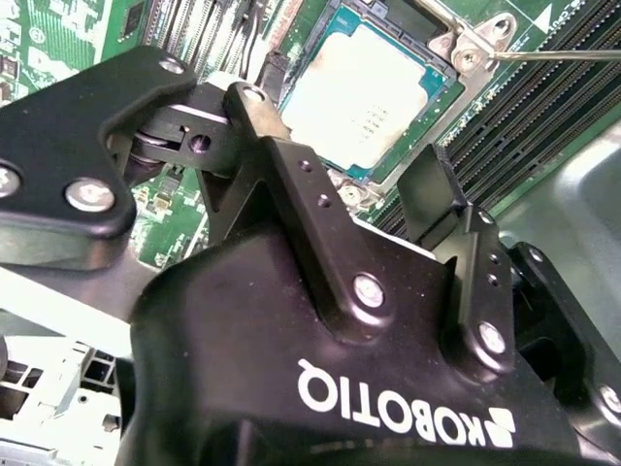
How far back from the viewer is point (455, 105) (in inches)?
5.68

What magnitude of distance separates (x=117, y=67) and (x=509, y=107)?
0.433 ft

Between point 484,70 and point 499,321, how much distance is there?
0.100 meters

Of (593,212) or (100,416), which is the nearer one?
(593,212)

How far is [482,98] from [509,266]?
0.079 m

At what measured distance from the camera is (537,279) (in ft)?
0.325

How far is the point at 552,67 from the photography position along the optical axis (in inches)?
5.21

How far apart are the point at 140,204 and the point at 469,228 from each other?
0.508 feet

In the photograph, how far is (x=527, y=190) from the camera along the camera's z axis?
0.560 ft

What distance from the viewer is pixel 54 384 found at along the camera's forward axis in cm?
21.2

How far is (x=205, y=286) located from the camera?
0.183 feet

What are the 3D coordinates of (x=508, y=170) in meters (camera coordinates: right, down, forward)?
(0.084, -0.026, 0.161)

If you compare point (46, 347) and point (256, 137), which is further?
point (46, 347)

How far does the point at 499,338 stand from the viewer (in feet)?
0.224

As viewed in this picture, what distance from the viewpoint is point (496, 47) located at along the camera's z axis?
129 mm

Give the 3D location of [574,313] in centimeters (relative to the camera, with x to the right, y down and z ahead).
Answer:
(6.5, 2.0, 9.4)

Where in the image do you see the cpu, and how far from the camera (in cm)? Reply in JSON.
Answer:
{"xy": [374, 97], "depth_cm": 13.7}

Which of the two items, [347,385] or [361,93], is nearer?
[347,385]
